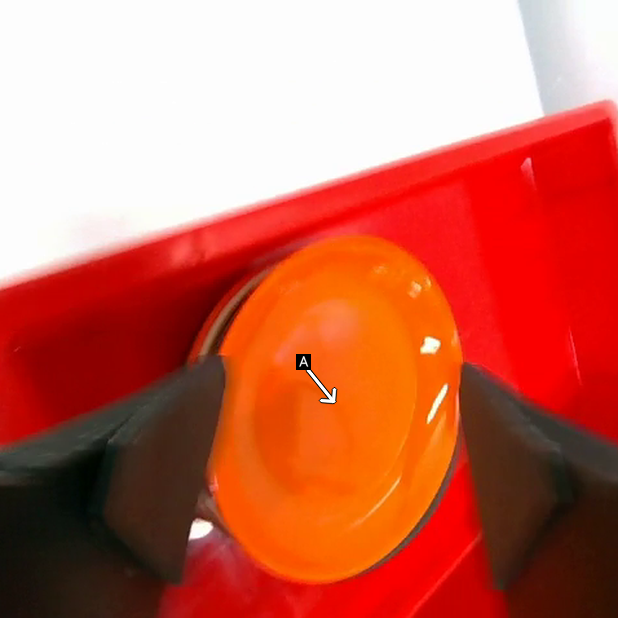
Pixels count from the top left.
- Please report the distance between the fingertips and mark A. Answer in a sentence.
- Mark A is 9.2 centimeters away.
